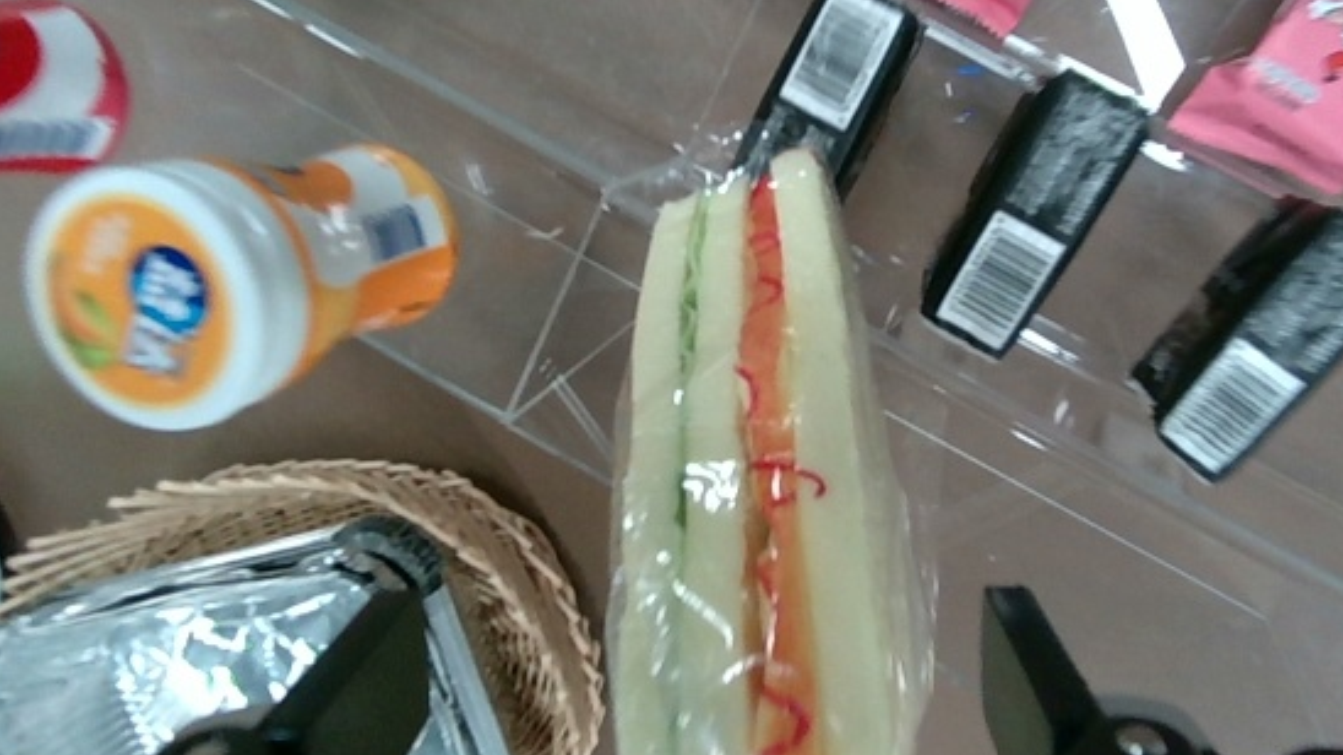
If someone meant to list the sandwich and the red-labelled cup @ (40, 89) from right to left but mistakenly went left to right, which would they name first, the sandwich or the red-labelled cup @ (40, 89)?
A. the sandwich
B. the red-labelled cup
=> B. the red-labelled cup
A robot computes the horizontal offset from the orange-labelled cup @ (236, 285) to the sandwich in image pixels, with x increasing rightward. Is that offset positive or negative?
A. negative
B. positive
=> B. positive
